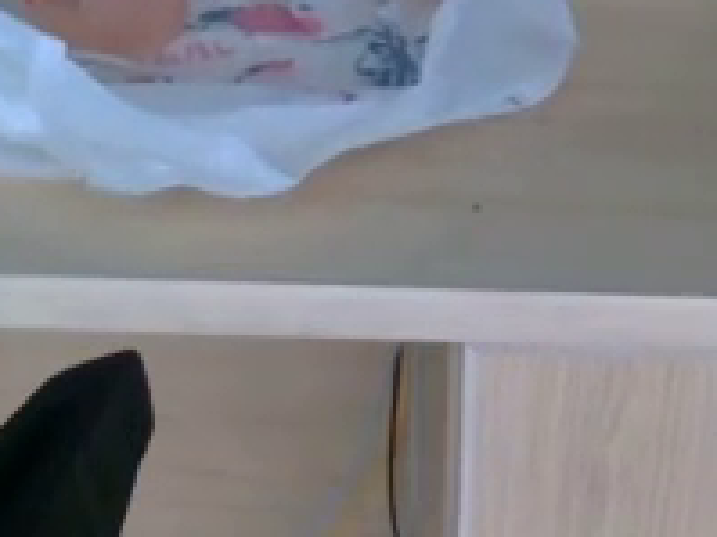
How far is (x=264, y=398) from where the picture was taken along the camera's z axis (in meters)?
0.933

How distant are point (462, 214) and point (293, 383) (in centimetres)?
55.6

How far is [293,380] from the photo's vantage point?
92.1 cm

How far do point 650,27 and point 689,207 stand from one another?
186 millimetres

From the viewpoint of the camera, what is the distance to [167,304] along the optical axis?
1.141 feet

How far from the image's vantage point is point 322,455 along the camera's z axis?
954 mm

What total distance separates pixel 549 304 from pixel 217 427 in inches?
25.66

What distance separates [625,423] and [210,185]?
14.1 cm

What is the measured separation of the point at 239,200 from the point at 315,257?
0.045 meters

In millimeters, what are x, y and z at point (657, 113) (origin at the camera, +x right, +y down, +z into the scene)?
(116, -59, 458)

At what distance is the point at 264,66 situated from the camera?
1.628ft

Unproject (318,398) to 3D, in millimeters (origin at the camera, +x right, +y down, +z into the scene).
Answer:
(-29, 102, 925)

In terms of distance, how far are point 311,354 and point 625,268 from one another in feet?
1.897

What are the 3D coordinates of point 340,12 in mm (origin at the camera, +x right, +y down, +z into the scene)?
(-6, -111, 549)

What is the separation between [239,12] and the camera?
0.552 meters

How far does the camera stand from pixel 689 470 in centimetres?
36.4

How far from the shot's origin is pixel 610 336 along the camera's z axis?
335 mm

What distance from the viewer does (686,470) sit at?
36.4 centimetres
